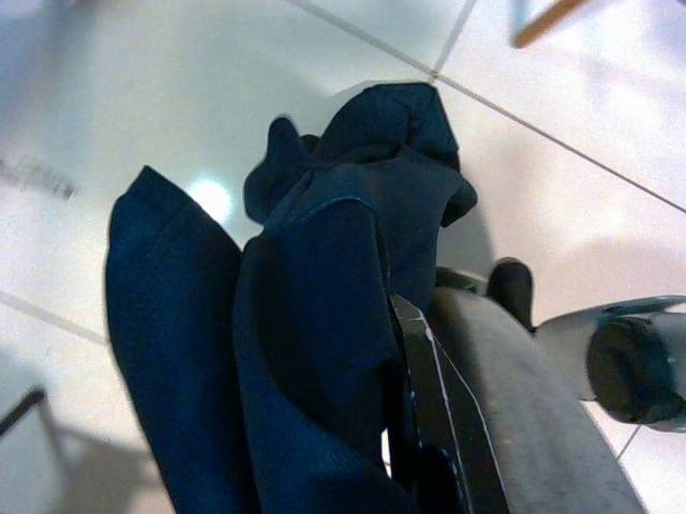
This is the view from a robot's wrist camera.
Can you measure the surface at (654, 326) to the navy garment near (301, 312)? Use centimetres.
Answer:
Roughly 30.1 centimetres.
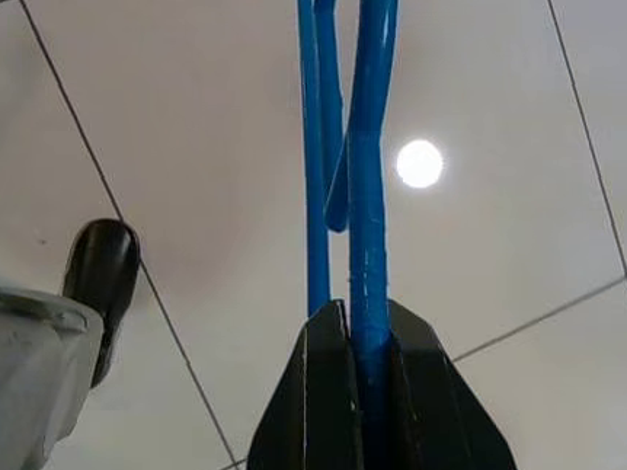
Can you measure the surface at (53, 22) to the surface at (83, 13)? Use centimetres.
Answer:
Roughly 3.4 centimetres.
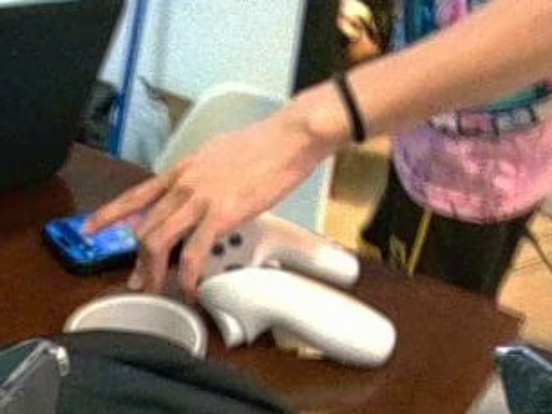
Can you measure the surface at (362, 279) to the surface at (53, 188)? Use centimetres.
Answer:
Roughly 30.3 centimetres.
